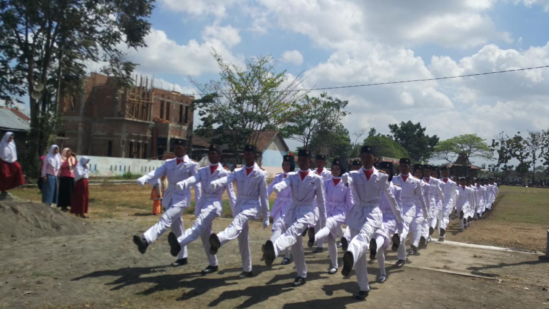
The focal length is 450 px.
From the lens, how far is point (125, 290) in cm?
620

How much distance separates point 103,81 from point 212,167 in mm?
41734

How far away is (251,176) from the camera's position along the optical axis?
22.9ft

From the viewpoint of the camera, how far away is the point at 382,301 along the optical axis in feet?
20.5

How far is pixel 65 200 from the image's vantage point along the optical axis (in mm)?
13945

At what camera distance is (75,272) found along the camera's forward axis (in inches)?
273

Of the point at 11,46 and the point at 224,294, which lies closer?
the point at 224,294

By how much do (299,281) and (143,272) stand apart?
246cm

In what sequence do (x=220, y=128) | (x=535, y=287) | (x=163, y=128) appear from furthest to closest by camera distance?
(x=163, y=128) → (x=220, y=128) → (x=535, y=287)

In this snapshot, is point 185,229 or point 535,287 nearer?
point 535,287

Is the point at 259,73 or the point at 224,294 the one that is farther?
the point at 259,73

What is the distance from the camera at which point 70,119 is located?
43781 millimetres

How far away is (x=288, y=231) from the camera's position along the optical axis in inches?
252

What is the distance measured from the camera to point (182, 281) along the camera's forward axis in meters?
6.78

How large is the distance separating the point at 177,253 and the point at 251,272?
139 cm

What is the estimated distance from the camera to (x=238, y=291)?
6352 millimetres

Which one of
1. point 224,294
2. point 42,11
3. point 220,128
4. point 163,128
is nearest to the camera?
point 224,294

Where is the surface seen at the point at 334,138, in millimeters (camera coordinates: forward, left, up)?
(54562, -7267, 1920)

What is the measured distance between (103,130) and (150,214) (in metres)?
31.1

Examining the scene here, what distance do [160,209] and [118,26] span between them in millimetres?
16629

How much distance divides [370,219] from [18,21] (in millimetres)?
25849

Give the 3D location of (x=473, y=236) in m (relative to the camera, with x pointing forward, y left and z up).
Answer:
(14.26, -6.29, -2.58)

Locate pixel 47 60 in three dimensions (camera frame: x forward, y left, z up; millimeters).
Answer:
(26531, 13343, 5496)
